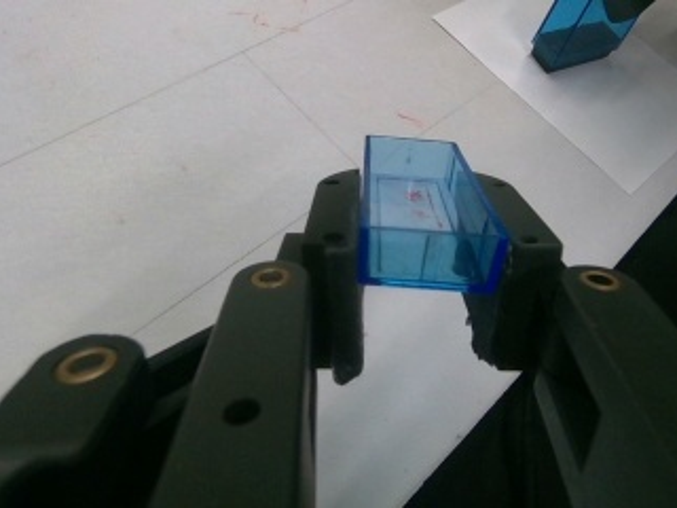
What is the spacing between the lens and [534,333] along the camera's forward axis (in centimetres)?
8.7

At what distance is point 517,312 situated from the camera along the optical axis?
3.36 inches

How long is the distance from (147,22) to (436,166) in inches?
7.58

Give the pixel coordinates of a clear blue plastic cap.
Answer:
[428, 216]

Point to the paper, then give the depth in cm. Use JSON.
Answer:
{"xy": [629, 100], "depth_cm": 24.8}

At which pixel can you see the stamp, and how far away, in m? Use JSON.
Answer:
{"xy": [580, 30], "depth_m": 0.229}

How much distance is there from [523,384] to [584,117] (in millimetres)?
154

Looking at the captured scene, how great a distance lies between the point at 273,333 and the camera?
0.067 meters

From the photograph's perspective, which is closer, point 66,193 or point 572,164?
point 66,193

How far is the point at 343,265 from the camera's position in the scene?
82 mm

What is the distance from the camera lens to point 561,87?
0.247 meters

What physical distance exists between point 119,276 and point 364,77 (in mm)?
149

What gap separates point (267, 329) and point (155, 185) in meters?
0.153

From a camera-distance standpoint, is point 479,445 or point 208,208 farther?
point 208,208

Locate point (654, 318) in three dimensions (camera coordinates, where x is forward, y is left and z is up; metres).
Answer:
(0.066, -0.048, -0.010)

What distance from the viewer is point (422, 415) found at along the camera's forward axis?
0.168 m

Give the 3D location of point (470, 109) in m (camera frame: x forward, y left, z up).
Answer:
(0.234, -0.069, 0.076)

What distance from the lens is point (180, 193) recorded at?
0.199m

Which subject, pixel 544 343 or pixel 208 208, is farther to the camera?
pixel 208 208

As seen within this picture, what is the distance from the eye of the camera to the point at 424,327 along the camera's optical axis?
183mm
